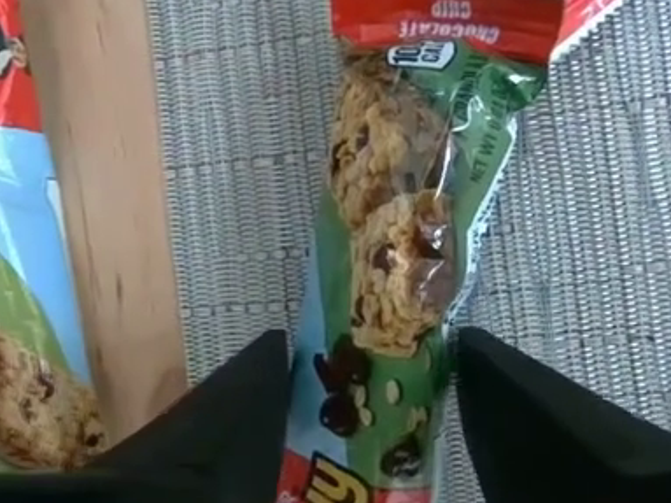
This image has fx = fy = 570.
Compare the depth of the surface at (668, 14) and the surface at (235, 463); which is closer to the camera? Use a full sentence. Of the surface at (668, 14) and the surface at (235, 463), the lower depth value goes to the surface at (235, 463).
Which is closer: the surface at (172, 134), the surface at (431, 439)? Use a full sentence. Of the surface at (172, 134) and the surface at (431, 439), the one in front from the camera's view is the surface at (431, 439).
What distance is the surface at (459, 44) from the camera at? A rough figure will do. Use a full sentence. The distance between the lens and the surface at (459, 44) is 9 cm.
